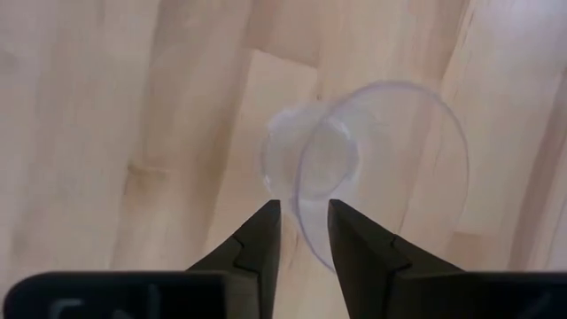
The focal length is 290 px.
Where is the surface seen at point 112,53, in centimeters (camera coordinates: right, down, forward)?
(-8.6, -5.5, 14.5)

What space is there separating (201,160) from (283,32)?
89 mm

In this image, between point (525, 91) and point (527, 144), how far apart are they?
43 millimetres

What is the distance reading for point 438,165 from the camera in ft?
0.694

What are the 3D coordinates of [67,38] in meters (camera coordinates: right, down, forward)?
(-0.104, -0.060, 0.139)

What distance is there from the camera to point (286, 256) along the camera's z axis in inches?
7.36

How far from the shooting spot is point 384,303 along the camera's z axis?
6.5 centimetres

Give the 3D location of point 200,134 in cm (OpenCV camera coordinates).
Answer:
(-4.5, -1.6, 16.2)

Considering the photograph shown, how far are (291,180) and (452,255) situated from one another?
0.152 metres

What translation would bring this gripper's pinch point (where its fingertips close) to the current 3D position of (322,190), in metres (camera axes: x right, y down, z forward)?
(0.016, 0.000, 0.078)

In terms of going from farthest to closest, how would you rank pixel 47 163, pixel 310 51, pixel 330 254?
pixel 330 254 > pixel 310 51 > pixel 47 163

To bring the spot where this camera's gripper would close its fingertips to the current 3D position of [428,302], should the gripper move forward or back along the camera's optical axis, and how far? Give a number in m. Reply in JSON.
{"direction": "back", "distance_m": 0.059}

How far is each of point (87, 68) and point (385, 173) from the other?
187 mm

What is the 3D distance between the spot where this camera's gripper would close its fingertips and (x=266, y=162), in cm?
7.1

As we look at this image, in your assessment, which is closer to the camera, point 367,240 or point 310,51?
point 367,240

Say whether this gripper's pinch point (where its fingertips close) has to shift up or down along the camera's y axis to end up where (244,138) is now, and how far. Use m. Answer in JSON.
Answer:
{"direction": "up", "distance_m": 0.032}

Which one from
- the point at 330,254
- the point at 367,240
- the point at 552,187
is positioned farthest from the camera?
the point at 552,187

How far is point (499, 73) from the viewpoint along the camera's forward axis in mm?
215

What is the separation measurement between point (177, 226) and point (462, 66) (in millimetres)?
221

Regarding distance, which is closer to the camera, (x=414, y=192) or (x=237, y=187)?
(x=237, y=187)

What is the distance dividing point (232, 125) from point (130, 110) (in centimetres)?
5.4

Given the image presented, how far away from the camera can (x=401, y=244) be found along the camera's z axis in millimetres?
71

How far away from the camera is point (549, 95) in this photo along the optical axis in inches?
9.17

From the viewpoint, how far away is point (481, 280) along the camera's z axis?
39mm

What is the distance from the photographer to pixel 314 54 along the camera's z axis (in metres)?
0.174

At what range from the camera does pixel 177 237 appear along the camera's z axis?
166 millimetres

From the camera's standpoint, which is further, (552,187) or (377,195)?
(552,187)
